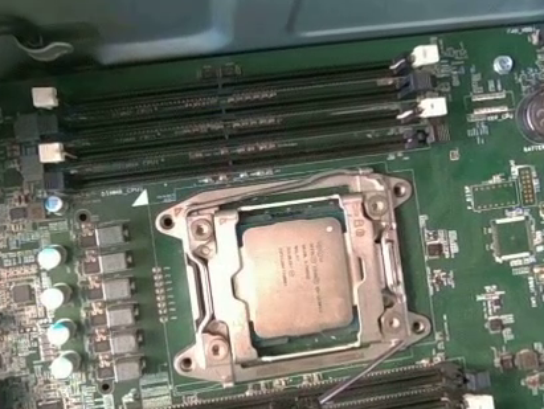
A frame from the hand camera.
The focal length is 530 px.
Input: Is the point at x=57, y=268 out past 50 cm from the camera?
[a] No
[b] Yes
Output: [a] No
